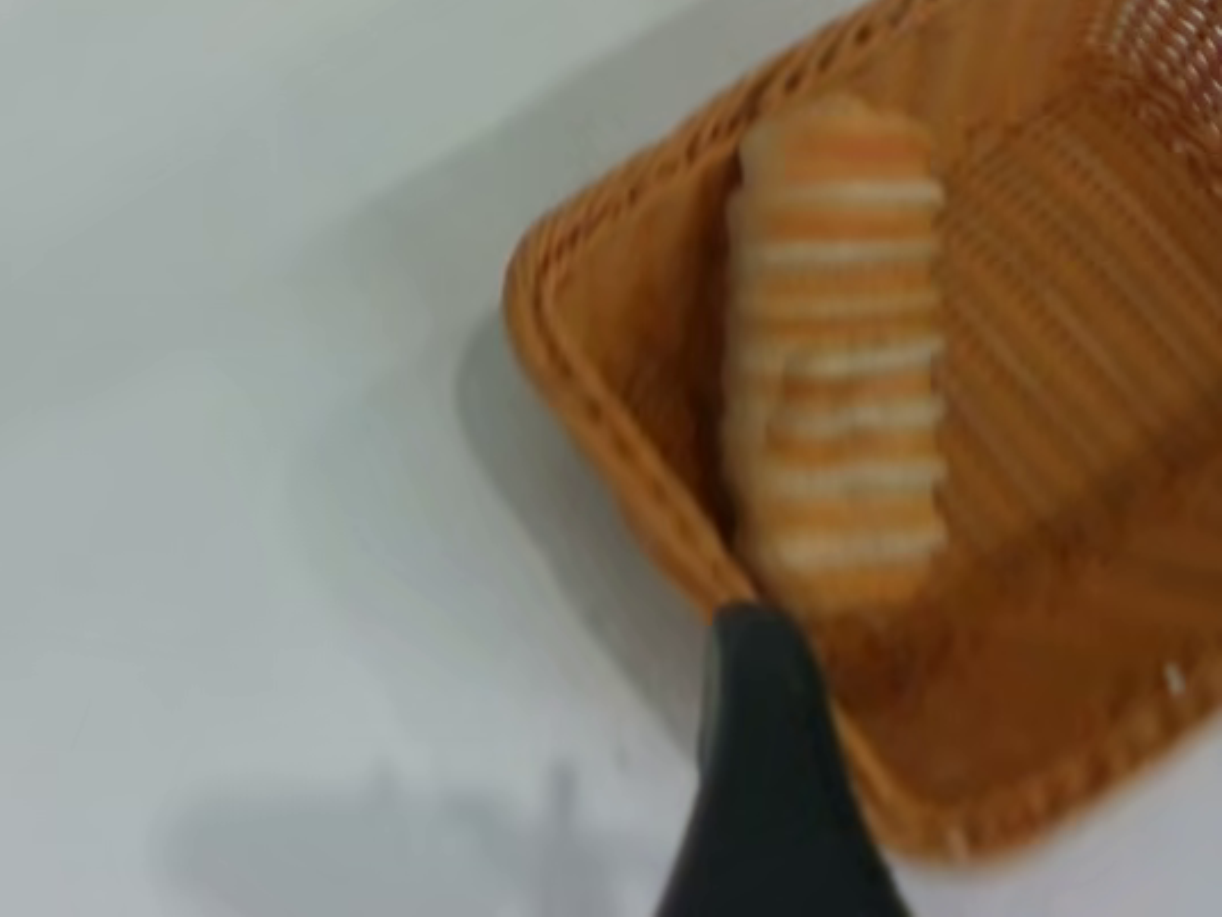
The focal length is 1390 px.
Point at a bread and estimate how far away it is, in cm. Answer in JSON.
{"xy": [836, 360], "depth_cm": 38.6}
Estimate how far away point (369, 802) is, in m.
0.414
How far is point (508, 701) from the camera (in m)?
0.426
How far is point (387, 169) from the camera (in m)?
0.476
